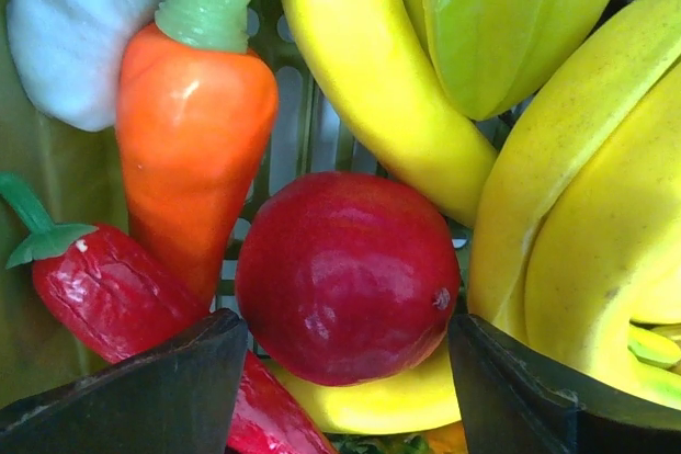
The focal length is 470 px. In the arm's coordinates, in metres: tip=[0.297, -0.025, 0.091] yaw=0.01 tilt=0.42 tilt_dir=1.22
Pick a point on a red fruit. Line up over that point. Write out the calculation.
Red fruit: at (349, 274)
Where the gripper would land: (345, 317)
Offset right in the image ~ -0.001 m
Offset up in the image ~ 0.021 m
Image right, in the arm's axes = (cos(yaw), sin(yaw)) = (cos(0.01), sin(0.01)) = (1.000, 0.010)
Image up, in the arm's axes = (-sin(yaw), cos(yaw)) = (-0.010, 1.000)
Move = offset right * image right + offset up * image up = -0.001 * (1.000, 0.010) + 0.021 * (-0.010, 1.000) = (-0.001, 0.021) m
Target = tip + move = (0.297, -0.025) + (-0.001, 0.021) = (0.296, -0.004) m
Length of the move = sqrt((-0.001)**2 + 0.021**2) = 0.021 m
Lined up already (within 0.02 m)? 0.021 >= 0.02, so no
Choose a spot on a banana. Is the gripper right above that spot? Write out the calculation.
Banana: at (369, 64)
Where the gripper would land: (345, 317)
Offset right in the image ~ 0.009 m
Offset up in the image ~ 0.072 m
Image right, in the arm's axes = (cos(yaw), sin(yaw)) = (cos(0.01), sin(0.01)) = (1.000, 0.010)
Image up, in the arm's axes = (-sin(yaw), cos(yaw)) = (-0.010, 1.000)
Move = offset right * image right + offset up * image up = 0.009 * (1.000, 0.010) + 0.072 * (-0.010, 1.000) = (0.008, 0.072) m
Target = tip + move = (0.297, -0.025) + (0.008, 0.072) = (0.305, 0.047) m
Length of the move = sqrt(0.008**2 + 0.072**2) = 0.072 m
Lined up (within 0.02 m)? 0.072 >= 0.02, so no
